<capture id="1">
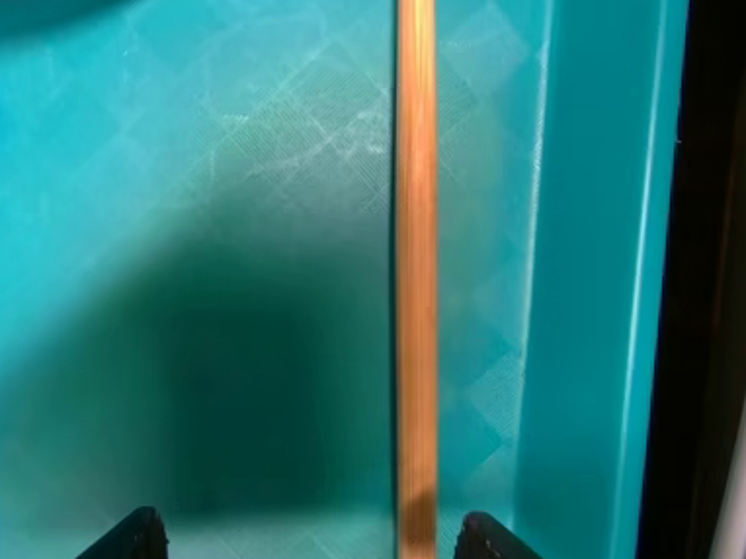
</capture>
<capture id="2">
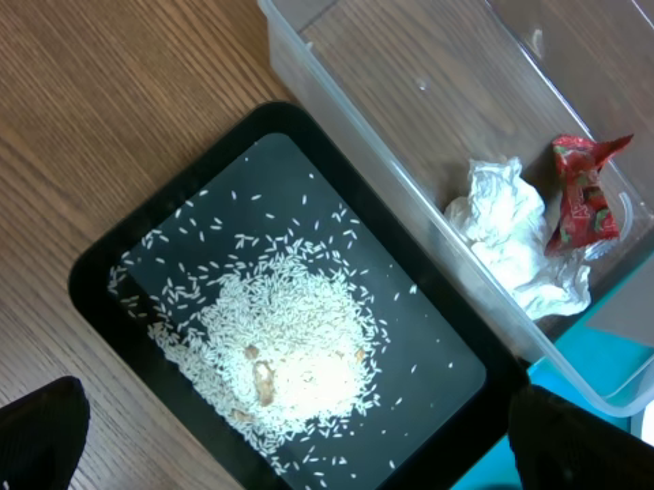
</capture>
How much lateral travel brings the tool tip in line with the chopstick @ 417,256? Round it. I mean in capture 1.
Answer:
Right by 2 centimetres.
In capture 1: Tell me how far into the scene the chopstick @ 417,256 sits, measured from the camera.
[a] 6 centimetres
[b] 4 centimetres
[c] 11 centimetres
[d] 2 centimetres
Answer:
c
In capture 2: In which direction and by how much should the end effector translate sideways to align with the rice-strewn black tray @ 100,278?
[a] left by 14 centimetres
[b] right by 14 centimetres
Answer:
a
